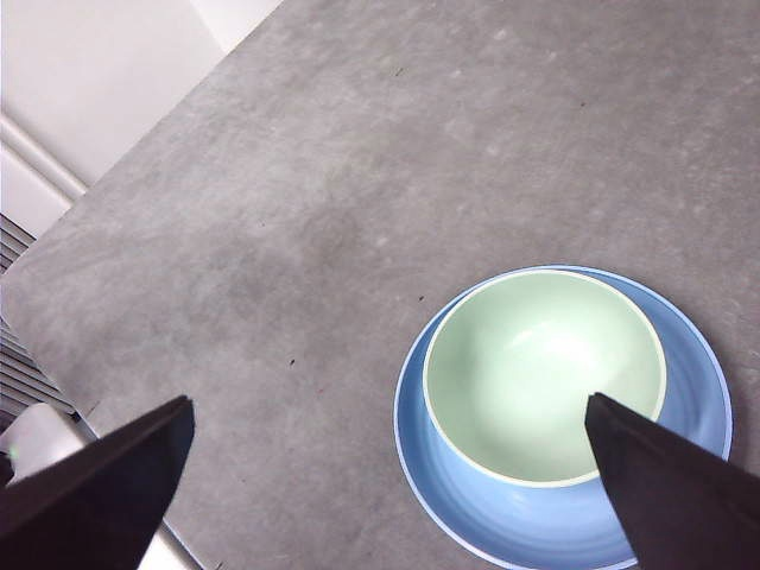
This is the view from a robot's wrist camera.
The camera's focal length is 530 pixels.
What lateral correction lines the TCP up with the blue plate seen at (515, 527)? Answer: right: 74 millimeters
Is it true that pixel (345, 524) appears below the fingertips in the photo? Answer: yes
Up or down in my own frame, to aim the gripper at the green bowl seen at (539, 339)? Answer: down
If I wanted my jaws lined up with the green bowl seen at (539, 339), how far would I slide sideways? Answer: right: 106 millimeters
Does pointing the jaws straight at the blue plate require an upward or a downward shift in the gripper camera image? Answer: down
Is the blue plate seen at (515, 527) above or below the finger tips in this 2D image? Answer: below
